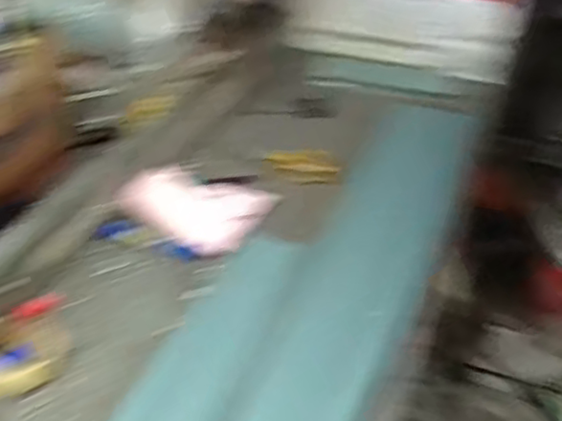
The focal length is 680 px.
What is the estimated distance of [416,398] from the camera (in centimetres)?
180.4

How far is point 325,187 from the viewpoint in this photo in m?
1.006

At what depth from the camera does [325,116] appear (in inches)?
51.45

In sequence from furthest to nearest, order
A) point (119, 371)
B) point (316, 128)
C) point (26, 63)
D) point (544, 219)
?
point (544, 219) → point (316, 128) → point (26, 63) → point (119, 371)

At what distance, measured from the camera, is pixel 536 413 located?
6.071ft

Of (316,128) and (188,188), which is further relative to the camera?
(316,128)

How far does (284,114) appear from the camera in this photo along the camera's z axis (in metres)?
1.297

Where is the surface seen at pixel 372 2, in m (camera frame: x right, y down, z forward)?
(0.195, -0.442, 1.465)

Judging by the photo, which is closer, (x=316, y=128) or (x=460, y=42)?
(x=316, y=128)

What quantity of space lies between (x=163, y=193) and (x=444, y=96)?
849 mm

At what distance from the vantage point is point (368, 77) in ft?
5.161

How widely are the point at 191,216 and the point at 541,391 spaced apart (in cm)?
148.3

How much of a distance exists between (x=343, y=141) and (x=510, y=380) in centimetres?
104.6

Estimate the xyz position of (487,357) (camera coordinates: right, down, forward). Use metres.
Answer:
(0.595, 0.423, 2.005)

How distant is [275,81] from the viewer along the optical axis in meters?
1.280

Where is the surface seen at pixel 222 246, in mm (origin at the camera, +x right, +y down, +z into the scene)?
(-73, 45, 856)

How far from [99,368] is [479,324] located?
1549 millimetres

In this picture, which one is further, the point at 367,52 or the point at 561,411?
the point at 561,411

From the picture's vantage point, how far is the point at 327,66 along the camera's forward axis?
1586 millimetres

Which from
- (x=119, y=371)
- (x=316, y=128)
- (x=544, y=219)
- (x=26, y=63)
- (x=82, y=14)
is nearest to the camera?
(x=119, y=371)

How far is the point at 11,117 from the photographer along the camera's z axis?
2.605 ft

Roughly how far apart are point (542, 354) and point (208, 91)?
54.83 inches
